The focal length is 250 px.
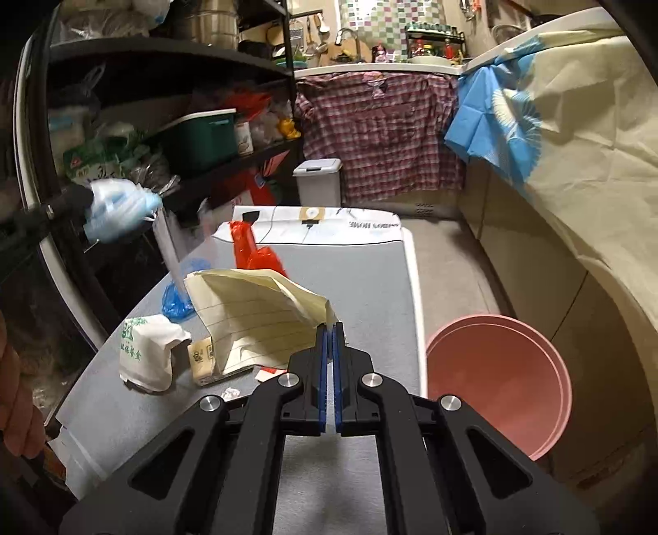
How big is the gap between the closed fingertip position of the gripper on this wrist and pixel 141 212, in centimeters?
16.4

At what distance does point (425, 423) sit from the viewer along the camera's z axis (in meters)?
0.06

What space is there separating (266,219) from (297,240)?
4.93 inches

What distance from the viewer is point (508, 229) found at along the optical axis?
61.9 cm

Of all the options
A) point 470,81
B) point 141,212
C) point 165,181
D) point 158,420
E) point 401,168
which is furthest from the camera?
point 401,168

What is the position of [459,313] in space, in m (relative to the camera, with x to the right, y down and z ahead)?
(0.418, 0.139, 0.723)

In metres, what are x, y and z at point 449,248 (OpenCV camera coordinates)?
(0.539, -0.094, 1.037)

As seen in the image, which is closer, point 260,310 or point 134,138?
point 260,310

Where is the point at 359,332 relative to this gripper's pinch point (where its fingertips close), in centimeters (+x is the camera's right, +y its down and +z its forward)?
(3.6, 4.0, 17.3)

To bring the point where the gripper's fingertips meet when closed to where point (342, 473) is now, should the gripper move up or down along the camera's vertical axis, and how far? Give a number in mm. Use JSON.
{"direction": "down", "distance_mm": 137}

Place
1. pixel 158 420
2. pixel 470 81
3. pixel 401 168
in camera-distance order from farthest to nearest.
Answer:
pixel 401 168, pixel 470 81, pixel 158 420

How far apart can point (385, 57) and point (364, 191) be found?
1.03 meters

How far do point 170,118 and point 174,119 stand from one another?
2.6cm

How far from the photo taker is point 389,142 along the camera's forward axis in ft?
3.53

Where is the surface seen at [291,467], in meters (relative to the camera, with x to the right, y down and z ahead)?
(-0.033, 0.176, 0.173)

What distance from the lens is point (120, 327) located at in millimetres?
299

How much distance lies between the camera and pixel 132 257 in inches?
19.03

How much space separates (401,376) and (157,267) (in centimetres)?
63.2

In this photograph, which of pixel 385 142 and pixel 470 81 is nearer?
pixel 470 81

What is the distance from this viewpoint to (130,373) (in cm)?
22.7

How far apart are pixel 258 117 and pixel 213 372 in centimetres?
97.2

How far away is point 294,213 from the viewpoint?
0.59m

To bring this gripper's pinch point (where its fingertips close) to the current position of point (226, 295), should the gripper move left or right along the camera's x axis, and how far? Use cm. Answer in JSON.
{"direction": "left", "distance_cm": 5.8}

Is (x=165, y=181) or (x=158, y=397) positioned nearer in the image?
(x=158, y=397)

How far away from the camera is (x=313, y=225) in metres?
0.56

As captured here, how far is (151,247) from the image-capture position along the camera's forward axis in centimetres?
54.7

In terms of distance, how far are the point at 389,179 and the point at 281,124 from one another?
0.60 metres
